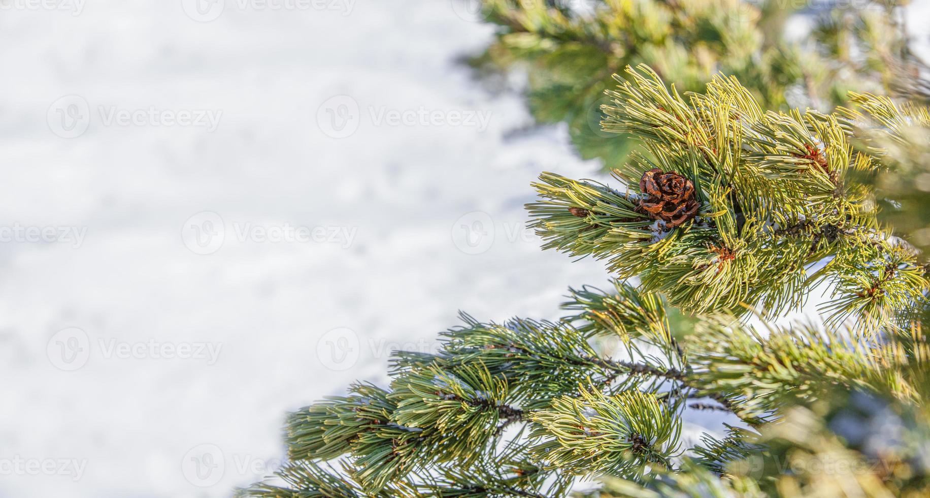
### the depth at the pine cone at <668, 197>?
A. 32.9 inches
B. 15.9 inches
B

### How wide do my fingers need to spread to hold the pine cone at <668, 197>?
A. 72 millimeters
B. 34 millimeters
B

